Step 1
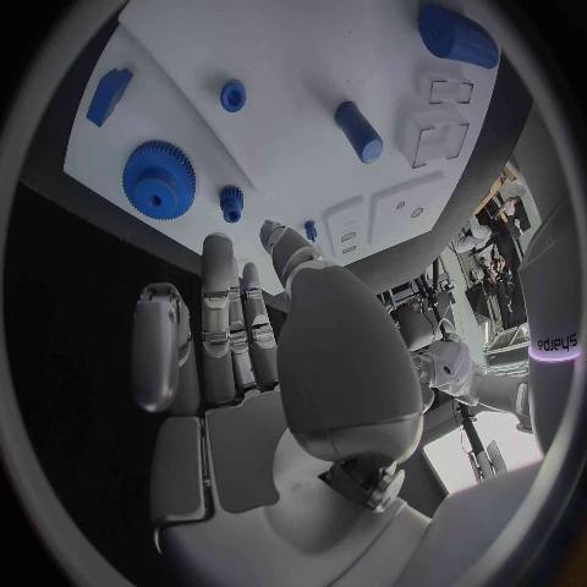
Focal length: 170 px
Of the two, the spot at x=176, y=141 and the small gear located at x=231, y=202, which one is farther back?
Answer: small gear located at x=231, y=202
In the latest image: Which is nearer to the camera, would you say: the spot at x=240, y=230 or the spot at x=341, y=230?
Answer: spot at x=240, y=230
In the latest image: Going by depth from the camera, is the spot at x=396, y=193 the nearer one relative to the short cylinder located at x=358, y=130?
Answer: no
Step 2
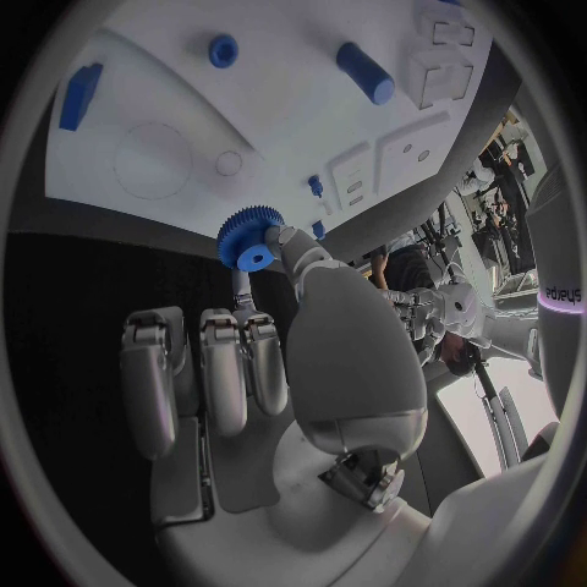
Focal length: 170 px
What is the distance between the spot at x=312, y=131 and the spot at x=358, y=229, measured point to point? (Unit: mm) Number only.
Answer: 312
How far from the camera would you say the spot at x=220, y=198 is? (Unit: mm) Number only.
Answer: 143
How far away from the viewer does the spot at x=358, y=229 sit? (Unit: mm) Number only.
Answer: 383
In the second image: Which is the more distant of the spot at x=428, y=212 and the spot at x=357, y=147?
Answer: spot at x=428, y=212
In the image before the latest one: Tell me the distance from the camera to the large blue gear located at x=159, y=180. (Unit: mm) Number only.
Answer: 82
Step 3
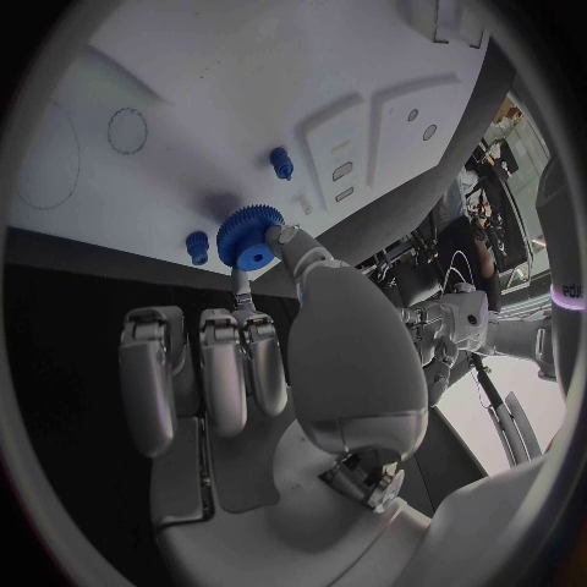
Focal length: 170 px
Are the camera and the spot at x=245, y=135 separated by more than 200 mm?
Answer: no
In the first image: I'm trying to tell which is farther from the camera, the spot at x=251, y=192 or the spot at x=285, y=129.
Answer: spot at x=251, y=192
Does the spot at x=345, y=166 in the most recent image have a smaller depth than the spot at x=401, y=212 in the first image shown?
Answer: yes
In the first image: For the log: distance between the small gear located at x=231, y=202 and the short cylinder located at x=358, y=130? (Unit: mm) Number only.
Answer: 104
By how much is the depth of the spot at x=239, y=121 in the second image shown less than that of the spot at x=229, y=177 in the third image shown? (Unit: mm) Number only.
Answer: 26
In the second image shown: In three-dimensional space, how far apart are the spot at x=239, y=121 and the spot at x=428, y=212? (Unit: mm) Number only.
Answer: 663
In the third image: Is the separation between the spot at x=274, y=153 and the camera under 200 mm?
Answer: yes
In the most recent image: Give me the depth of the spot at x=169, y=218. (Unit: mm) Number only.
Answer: 100
